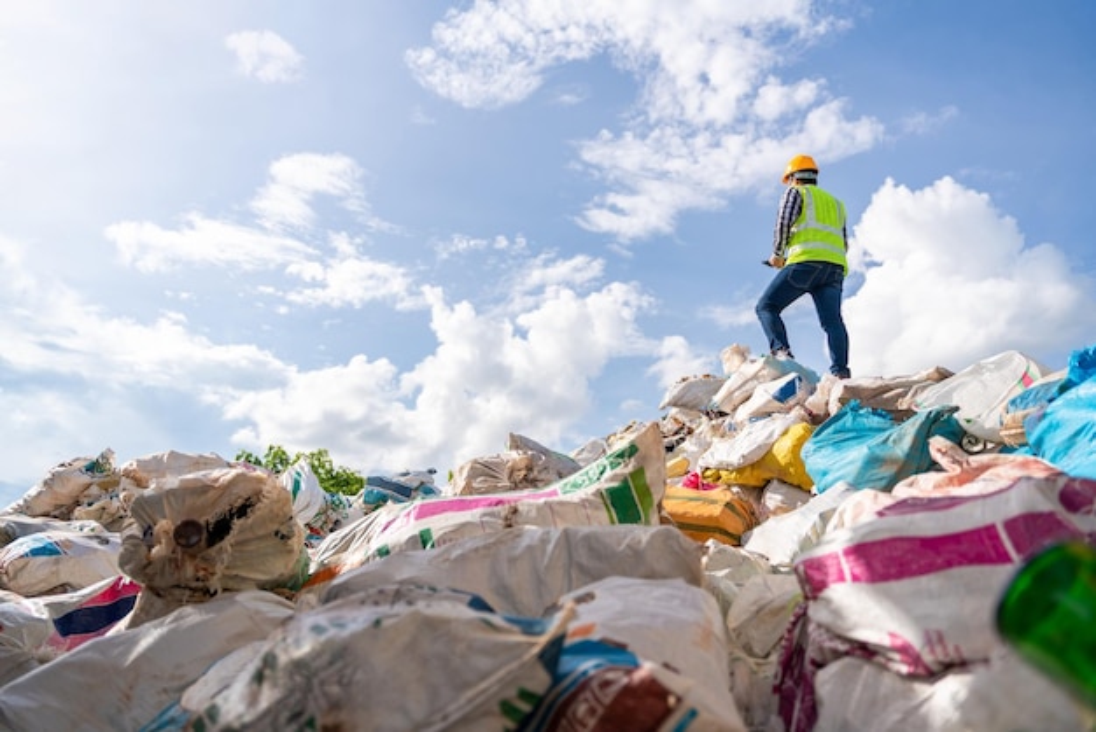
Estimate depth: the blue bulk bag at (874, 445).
4.93 m
